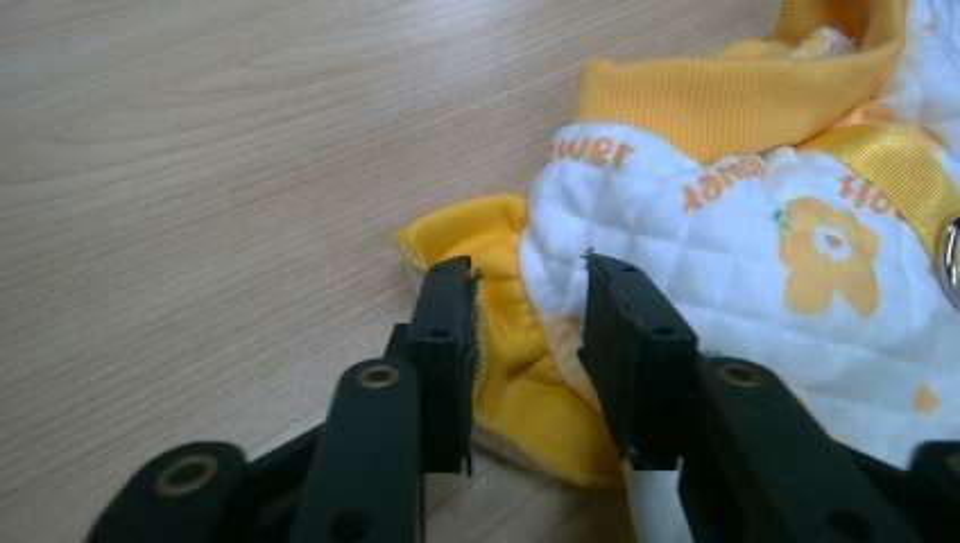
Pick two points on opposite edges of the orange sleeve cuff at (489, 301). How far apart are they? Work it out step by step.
Real span ≈ 5.9 cm
Endpoints: (454, 204), (553, 476)
Span in the image = √((553 - 454)² + (476 - 204)²) = 289 px
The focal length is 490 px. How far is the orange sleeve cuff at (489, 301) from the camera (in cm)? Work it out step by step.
Distance from the camera = focal length · real span / span in the image = 490 · 5.9 / 289 = 10.0 cm
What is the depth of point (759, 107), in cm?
10.7
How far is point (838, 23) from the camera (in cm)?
13.9
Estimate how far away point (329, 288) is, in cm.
11.8
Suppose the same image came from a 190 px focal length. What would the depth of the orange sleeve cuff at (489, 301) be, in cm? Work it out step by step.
Distance from the camera = focal length · real span / span in the image = 190 · 5.9 / 289 = 3.9 cm
